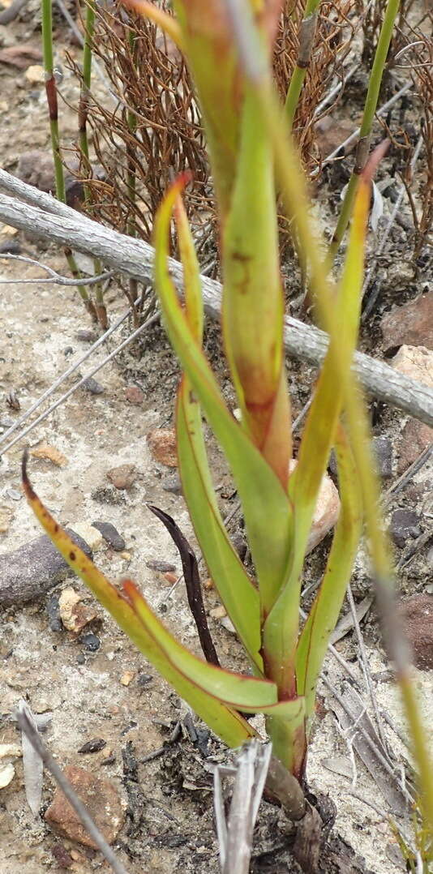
[request] If you stretched a string from the brown stone located at [322, 511] straight to the dark charred twig located at [190, 584], how long would it be (millimeters)? A rough figure will do. Number only.
[reply] 67
[request] So how far is the small pebble located at [95, 806] from the strap-shaped leaf located at [315, 451] (millimeters)? A rough figure will do. Number only.
[reply] 111
[request] Farther one, the dark charred twig located at [190, 584] or the brown stone located at [322, 511]?
[reply] brown stone
[request] will need to grip the small pebble located at [95, 806], how wide is it
Give it in millimeters. A rough figure will do. Number only.
[reply] 15
